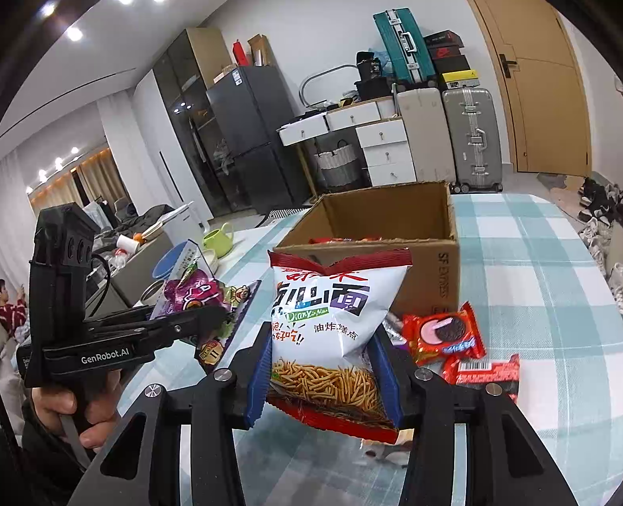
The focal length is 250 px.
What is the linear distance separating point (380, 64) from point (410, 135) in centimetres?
64.8

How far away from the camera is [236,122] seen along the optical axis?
6.821 feet

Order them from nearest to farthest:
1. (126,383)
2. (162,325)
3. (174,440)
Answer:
(174,440) < (162,325) < (126,383)

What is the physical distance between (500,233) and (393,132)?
1.560m

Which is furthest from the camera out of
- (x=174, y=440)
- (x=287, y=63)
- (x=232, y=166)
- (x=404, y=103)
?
(x=232, y=166)

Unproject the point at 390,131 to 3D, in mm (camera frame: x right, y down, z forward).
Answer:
(585, -922, 1614)

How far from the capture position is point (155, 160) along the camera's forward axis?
302.6cm

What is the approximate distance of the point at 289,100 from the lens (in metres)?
2.174

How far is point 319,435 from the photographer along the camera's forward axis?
0.611ft

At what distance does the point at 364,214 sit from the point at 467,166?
1.596 meters

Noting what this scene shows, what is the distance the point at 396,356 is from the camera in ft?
0.280

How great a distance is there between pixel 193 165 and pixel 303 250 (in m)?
3.189

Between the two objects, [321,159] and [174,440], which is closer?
[174,440]

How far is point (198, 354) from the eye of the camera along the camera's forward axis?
16.1 cm

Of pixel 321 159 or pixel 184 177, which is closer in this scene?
pixel 321 159

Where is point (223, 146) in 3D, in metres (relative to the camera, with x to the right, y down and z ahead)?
(-0.988, -1.200, 2.437)

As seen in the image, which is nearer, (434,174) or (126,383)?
(126,383)

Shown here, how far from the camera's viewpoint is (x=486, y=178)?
4.640ft

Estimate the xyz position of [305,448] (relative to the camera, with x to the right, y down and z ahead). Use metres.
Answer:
(-0.008, 0.184, 0.178)

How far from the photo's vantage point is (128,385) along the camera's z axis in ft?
1.070

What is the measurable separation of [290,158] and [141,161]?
101.61 inches

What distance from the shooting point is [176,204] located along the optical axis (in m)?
3.368

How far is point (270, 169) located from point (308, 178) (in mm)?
388
